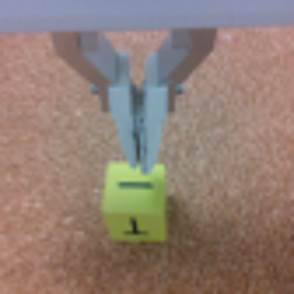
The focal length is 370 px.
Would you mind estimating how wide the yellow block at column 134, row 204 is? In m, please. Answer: Looks like 0.04 m.
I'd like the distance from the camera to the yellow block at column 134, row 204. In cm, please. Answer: The camera is 20 cm from the yellow block at column 134, row 204.
